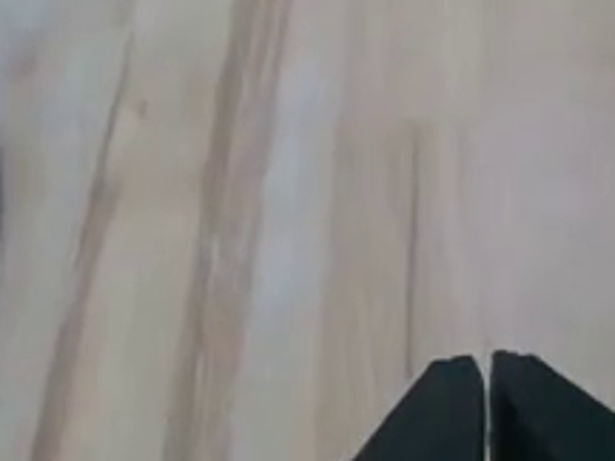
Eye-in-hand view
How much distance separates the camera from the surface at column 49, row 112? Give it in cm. 36 centimetres
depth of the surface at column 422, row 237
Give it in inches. 10 inches
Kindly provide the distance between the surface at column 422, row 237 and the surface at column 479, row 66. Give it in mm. 58 millimetres
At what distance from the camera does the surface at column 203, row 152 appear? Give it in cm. 31 centimetres
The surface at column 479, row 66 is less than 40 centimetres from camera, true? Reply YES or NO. YES
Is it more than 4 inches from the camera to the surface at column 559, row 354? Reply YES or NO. YES
